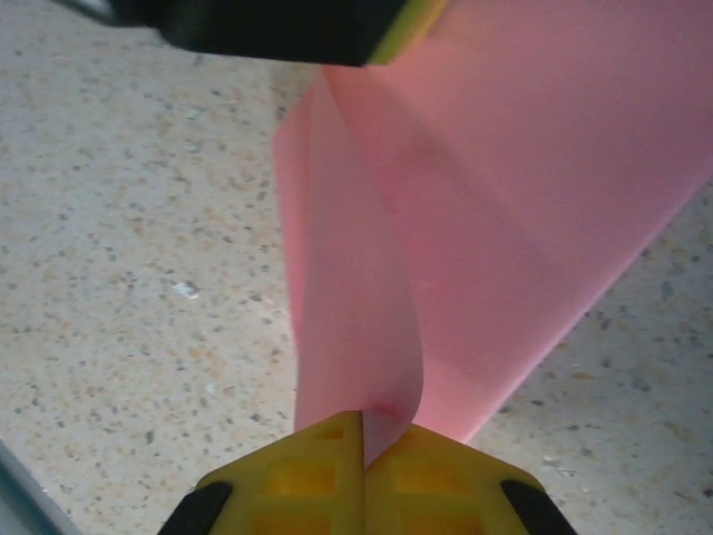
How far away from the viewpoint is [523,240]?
0.109 m

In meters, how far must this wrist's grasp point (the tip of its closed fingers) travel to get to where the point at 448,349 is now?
0.037

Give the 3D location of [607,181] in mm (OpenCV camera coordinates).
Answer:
(58, -21, 101)

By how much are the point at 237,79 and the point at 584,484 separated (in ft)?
0.485

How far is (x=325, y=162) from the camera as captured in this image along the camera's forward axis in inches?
4.93

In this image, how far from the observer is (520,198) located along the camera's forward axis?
108mm

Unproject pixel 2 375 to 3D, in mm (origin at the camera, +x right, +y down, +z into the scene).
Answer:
(-155, 45, 188)

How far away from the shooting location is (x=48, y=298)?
17.3 cm

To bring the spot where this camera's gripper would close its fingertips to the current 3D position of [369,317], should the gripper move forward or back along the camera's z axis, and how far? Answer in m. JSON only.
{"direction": "forward", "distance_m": 0.028}

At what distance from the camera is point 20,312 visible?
0.180 metres

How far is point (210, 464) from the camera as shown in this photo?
151mm

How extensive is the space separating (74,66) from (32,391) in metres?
0.132

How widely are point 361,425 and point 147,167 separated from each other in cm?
11.8

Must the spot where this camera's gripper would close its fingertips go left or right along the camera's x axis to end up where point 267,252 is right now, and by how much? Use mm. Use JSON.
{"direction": "left", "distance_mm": 29}

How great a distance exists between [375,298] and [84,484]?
151 mm

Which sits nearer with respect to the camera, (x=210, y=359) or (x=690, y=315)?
(x=690, y=315)

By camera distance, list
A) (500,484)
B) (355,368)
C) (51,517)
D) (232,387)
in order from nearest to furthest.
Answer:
(500,484), (355,368), (232,387), (51,517)

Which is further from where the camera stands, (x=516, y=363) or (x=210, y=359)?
(x=210, y=359)

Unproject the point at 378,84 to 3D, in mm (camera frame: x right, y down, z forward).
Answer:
(5, -51, 117)

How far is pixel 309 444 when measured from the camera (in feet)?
0.247

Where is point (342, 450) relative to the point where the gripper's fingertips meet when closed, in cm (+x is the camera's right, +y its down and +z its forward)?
(-0.4, -0.5, -2.0)

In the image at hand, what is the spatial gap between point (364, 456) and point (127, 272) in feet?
0.406

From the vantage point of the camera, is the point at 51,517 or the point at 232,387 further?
the point at 51,517

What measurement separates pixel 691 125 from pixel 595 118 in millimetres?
19

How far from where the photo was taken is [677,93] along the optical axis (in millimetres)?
94

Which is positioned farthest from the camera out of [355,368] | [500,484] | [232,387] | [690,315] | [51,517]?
[51,517]

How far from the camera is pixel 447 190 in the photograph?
114 mm
